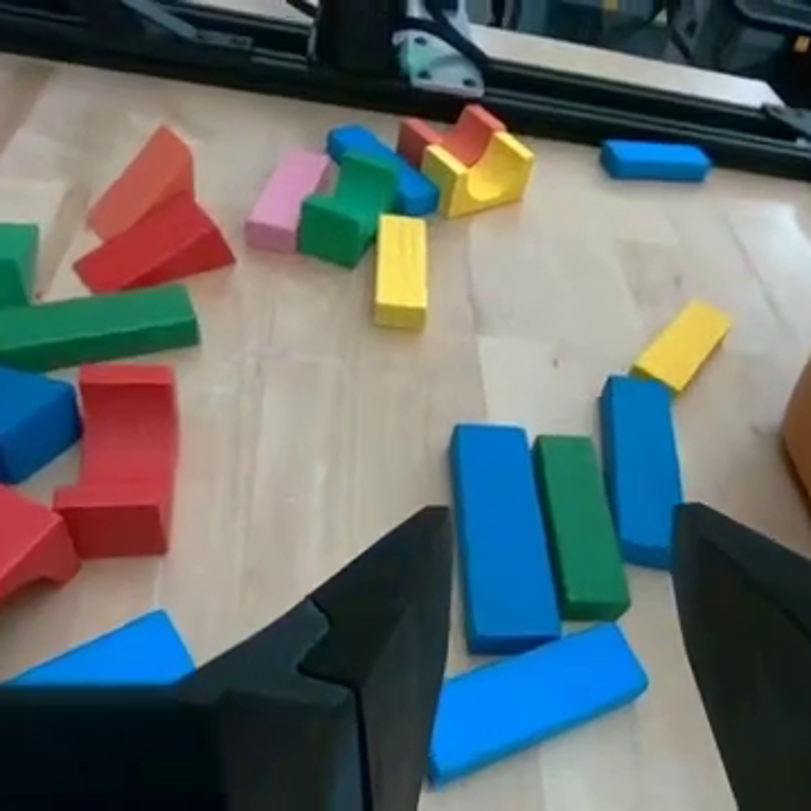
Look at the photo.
Approach-axis distance from fingertips to the yellow block at (x=402, y=255), please. Answer: 255 mm
Tell me the sideways distance I'd have to cover to line up with the green block at (x=120, y=325). Answer: 153 mm to the left
In this picture, the yellow block at (x=402, y=255) is left of the gripper or right? Answer: Left
Quick one: fingertip distance to the pink block at (x=271, y=226)? Answer: 278 mm
